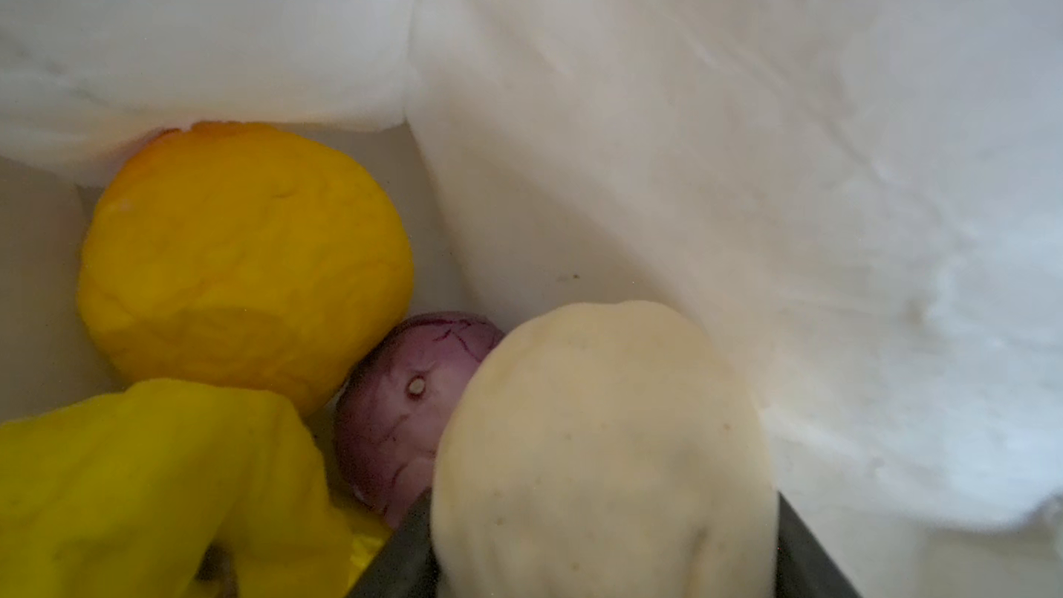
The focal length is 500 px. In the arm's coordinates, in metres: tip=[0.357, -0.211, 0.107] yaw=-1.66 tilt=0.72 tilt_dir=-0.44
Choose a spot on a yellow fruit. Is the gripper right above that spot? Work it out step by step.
Yellow fruit: at (85, 530)
Where the gripper would land: (593, 524)
Offset right in the image ≈ -0.078 m
Offset up in the image ≈ 0.007 m
Image right, in the arm's axes = (cos(yaw), sin(yaw)) = (cos(-1.66), sin(-1.66)) = (-0.089, -0.996)
Image up, in the arm's axes = (-sin(yaw), cos(yaw)) = (0.996, -0.089)
Move = offset right × image right + offset up × image up = -0.078 × (-0.089, -0.996) + 0.007 × (0.996, -0.089) = (0.014, 0.077) m
Goal = tip + move = (0.357, -0.211) + (0.014, 0.077) = (0.371, -0.134) m
Distance to move = √(0.014² + 0.077²) = 0.078 m
Lined up (within 0.02 m)? 0.078 ≥ 0.02, so no
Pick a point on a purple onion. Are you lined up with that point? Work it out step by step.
Purple onion: at (408, 399)
Where the gripper would land: (593, 524)
Offset right in the image ≈ -0.037 m
Offset up in the image ≈ 0.019 m
Image right, in the arm's axes = (cos(yaw), sin(yaw)) = (cos(-1.66), sin(-1.66)) = (-0.089, -0.996)
Image up, in the arm's axes = (-sin(yaw), cos(yaw)) = (0.996, -0.089)
Move = offset right × image right + offset up × image up = -0.037 × (-0.089, -0.996) + 0.019 × (0.996, -0.089) = (0.022, 0.035) m
Goal = tip + move = (0.357, -0.211) + (0.022, 0.035) = (0.379, -0.176) m
Distance to move = √(0.022² + 0.035²) = 0.041 m
Lined up (within 0.02 m)? 0.041 ≥ 0.02, so no
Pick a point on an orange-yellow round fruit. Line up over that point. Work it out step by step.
Orange-yellow round fruit: at (242, 259)
Where the gripper would land: (593, 524)
Offset right in the image ≈ -0.072 m
Offset up in the image ≈ 0.048 m
Image right, in the arm's axes = (cos(yaw), sin(yaw)) = (cos(-1.66), sin(-1.66)) = (-0.089, -0.996)
Image up, in the arm's axes = (-sin(yaw), cos(yaw)) = (0.996, -0.089)
Move = offset right × image right + offset up × image up = -0.072 × (-0.089, -0.996) + 0.048 × (0.996, -0.089) = (0.054, 0.067) m
Goal = tip + move = (0.357, -0.211) + (0.054, 0.067) = (0.411, -0.144) m
Distance to move = √(0.054² + 0.067²) = 0.086 m
Already lined up (within 0.02 m)? 0.086 ≥ 0.02, so no
